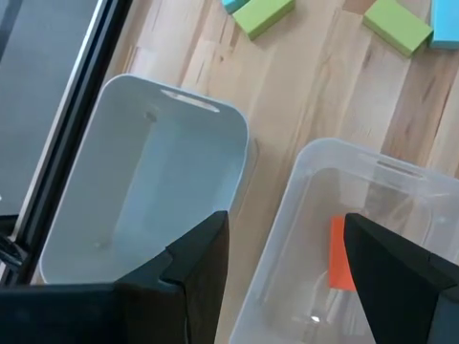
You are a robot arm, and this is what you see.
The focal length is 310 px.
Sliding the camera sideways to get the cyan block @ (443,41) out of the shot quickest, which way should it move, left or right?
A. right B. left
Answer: B.
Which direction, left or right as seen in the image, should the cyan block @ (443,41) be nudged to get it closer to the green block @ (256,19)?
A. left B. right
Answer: A.
